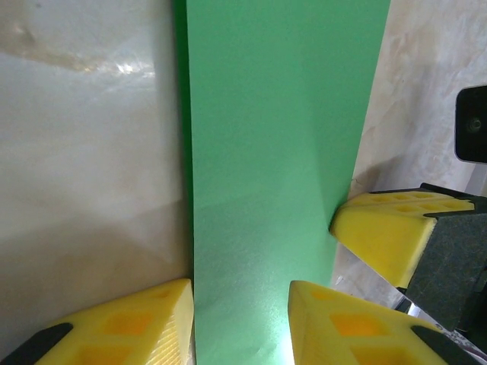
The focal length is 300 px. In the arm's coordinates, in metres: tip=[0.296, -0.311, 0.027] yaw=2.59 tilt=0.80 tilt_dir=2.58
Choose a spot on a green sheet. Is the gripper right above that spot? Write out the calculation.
Green sheet: at (281, 70)
Where the gripper would land: (218, 276)
Gap right in the image ≈ 0.026 m
Gap up in the image ≈ 0.063 m
Image right, in the arm's axes = (cos(yaw), sin(yaw)) = (cos(2.59), sin(2.59)) = (-0.852, 0.524)
Image up, in the arm's axes = (-sin(yaw), cos(yaw)) = (-0.524, -0.852)
Move = gap right × image right + gap up × image up = 0.026 × (-0.852, 0.524) + 0.063 × (-0.524, -0.852) = (-0.055, -0.040) m
New position = tip + move = (0.296, -0.311) + (-0.055, -0.040) = (0.241, -0.351) m
Distance to move = √((-0.055)² + (-0.040)²) = 0.068 m
Lined up (within 0.02 m)? 0.068 ≥ 0.02, so no
